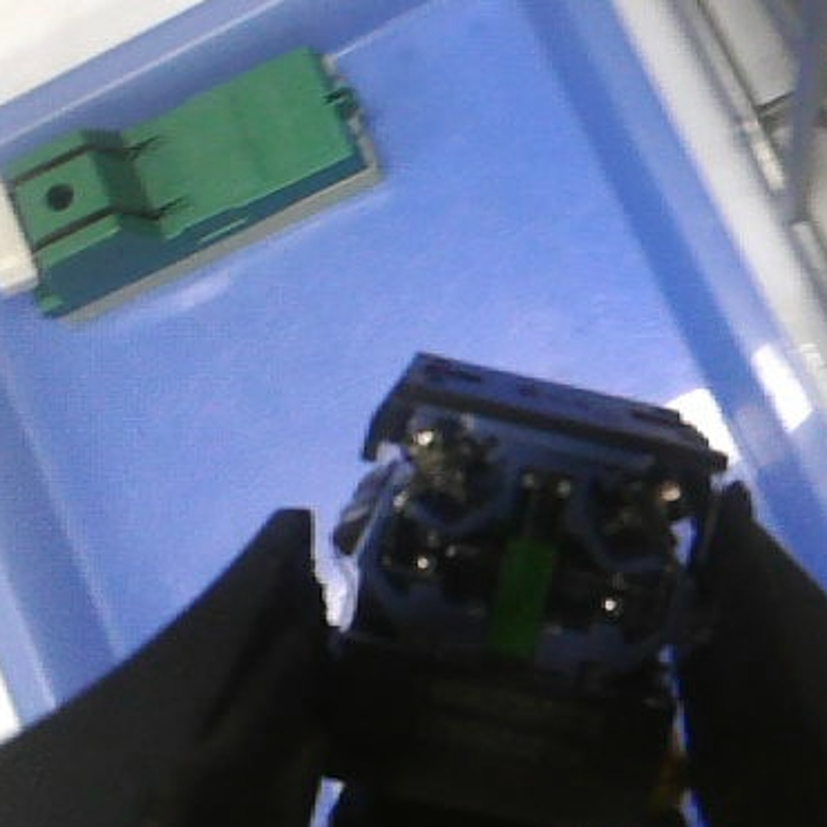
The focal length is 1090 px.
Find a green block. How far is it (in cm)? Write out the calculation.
Position in the image: (121, 208)
Edge pixels: (27, 240), (355, 117)
Size in the image = sqrt((355 - 27)^2 + (240 - 117)^2) = 350 px
Physical size: about 10.8 cm
Depth = focal length * physical size / size in the image = 1090 * 10.8 / 350 = 33.6 cm
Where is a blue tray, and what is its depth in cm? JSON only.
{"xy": [539, 235], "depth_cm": 36.9}
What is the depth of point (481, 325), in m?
0.367
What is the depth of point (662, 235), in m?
0.347
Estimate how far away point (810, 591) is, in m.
0.101
